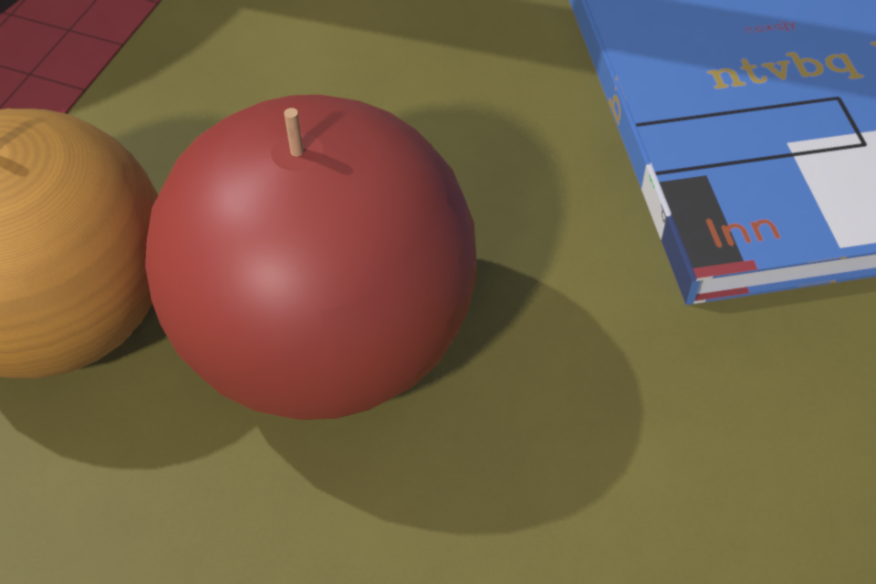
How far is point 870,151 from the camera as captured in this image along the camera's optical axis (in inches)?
11.27

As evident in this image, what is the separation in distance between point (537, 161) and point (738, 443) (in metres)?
0.10

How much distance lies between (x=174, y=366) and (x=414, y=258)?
0.259 ft

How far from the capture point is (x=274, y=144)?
215 mm

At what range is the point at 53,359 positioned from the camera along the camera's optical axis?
0.769 feet

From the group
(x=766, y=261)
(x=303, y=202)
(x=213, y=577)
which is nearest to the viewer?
(x=303, y=202)

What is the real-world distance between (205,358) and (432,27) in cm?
15.4

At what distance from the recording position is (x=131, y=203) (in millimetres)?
236

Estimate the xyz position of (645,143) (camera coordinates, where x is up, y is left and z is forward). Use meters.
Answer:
(0.038, -0.054, 0.289)

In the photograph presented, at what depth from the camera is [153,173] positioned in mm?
298

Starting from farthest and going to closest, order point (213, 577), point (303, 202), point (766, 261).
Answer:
point (766, 261)
point (213, 577)
point (303, 202)

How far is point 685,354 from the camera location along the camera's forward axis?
0.26 meters

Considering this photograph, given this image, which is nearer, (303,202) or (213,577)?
(303,202)

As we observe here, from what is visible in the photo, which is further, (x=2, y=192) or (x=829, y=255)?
(x=829, y=255)

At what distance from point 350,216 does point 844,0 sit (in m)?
0.19

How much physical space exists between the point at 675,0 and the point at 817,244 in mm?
94

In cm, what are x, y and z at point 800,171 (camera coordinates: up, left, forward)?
(3.1, -9.2, 28.2)

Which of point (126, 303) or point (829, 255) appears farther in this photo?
point (829, 255)

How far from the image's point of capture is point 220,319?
0.21 m

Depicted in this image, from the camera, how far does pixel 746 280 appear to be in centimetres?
27.0

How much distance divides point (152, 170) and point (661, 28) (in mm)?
147

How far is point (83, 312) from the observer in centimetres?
22.9

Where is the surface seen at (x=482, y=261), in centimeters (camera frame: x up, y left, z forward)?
(0.8, -1.1, 27.9)
